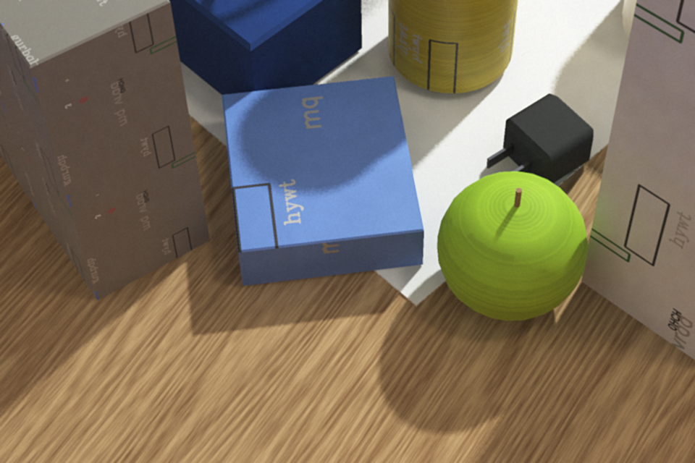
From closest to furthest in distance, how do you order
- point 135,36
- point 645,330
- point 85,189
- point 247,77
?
point 135,36
point 85,189
point 645,330
point 247,77

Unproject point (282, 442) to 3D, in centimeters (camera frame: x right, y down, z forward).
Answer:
(-2.7, 8.7, 60.8)

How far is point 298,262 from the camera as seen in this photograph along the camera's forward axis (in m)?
0.642

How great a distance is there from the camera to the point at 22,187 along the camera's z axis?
684 millimetres

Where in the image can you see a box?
(321, 181)

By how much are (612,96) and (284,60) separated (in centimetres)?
15.9

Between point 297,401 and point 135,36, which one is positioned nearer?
point 135,36

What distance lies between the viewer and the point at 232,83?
69.7 centimetres

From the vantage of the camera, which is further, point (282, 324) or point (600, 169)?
point (600, 169)

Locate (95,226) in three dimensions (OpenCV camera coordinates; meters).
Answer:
(-0.104, -0.002, 0.611)

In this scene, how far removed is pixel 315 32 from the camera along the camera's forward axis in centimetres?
69.0

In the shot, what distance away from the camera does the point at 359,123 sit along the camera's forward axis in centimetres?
66.9

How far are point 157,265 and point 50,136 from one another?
116mm

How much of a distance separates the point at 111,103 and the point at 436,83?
0.193 m

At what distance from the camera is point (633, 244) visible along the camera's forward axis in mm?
603

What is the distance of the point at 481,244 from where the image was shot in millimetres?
599

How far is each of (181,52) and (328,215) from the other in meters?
0.134

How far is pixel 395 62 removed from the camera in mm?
713
